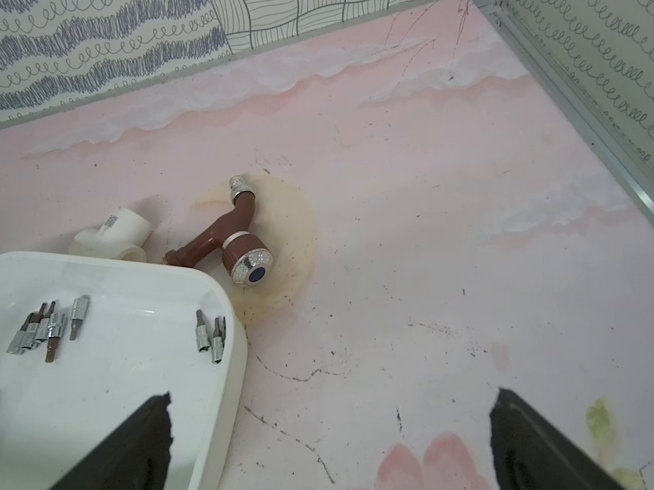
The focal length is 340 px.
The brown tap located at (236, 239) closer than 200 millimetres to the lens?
nope

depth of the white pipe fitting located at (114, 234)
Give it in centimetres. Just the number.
30.8

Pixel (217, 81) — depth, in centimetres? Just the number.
42.9

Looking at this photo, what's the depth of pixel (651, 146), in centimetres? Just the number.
34.8

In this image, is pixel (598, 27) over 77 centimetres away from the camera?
nope

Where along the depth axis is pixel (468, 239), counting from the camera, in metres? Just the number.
0.300

